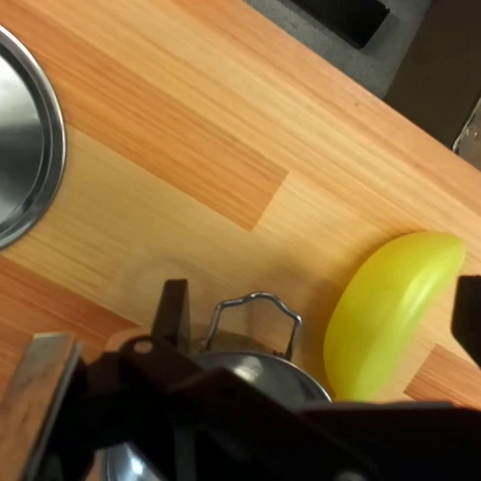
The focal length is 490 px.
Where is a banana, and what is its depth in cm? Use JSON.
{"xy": [387, 314], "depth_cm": 20.6}
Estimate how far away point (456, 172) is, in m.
0.22
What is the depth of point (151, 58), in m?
0.19
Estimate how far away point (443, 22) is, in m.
0.67
